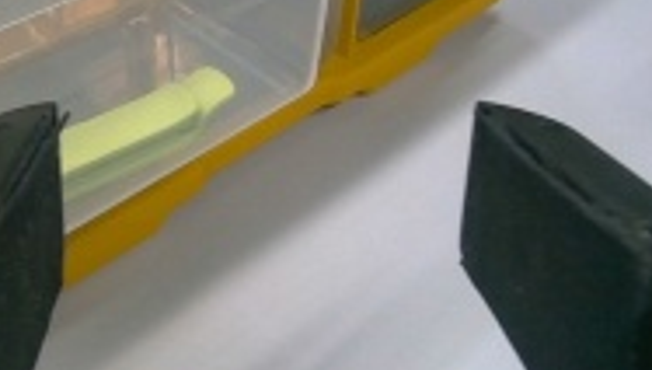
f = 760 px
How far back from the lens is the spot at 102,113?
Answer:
156 mm
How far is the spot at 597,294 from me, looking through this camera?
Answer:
82 mm
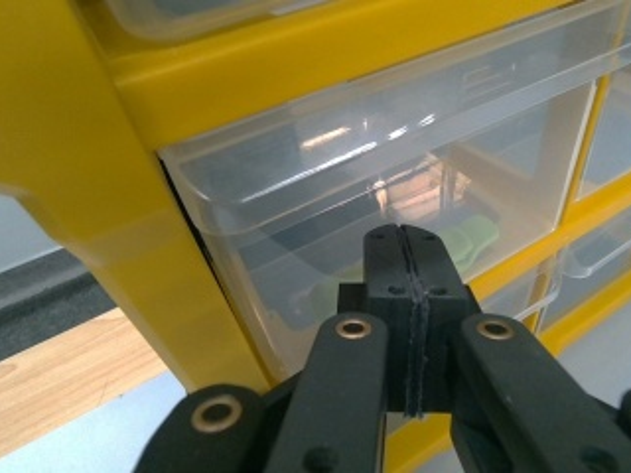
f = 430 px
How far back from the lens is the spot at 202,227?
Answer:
79 mm
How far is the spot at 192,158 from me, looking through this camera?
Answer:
74 mm
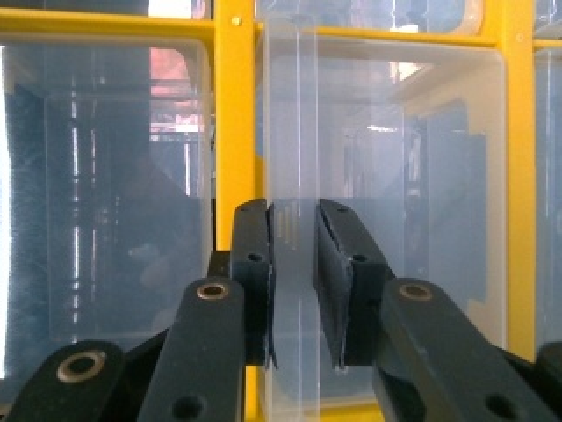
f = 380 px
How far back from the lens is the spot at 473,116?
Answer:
124 mm
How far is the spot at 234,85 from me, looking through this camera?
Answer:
105 mm
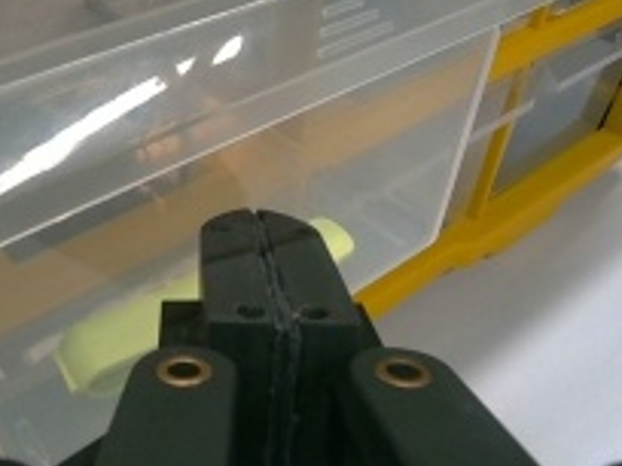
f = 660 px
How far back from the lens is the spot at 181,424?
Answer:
64 mm
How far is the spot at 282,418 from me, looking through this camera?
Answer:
85 mm
